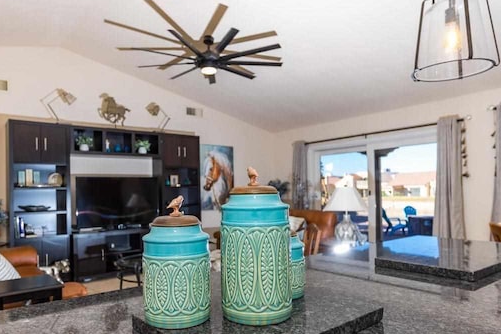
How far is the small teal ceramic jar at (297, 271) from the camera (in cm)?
82.4
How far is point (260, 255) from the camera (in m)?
0.662
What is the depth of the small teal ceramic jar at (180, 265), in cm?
65.8
